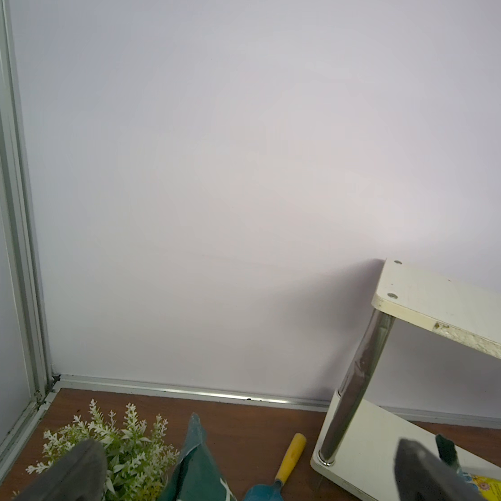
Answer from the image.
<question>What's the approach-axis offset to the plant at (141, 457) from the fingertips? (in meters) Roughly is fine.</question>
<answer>About 0.12 m along the axis.</answer>
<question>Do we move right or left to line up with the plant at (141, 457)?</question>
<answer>Hmm, left.</answer>
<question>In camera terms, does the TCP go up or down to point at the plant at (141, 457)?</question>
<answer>Nudge it down.</answer>
